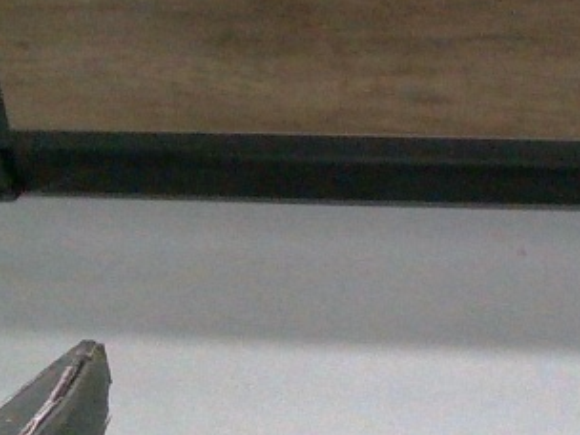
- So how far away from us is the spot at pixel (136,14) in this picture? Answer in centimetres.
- Roughly 97.4 cm.
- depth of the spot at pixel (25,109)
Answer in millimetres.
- The depth is 1078 mm.
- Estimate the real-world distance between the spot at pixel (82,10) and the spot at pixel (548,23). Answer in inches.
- Straight line: 23.1 in.
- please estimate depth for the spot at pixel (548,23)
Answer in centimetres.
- I'd say 90.9 cm.
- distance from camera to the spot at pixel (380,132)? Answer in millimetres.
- I'd estimate 1021 mm.
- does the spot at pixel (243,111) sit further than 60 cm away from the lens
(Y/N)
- Y
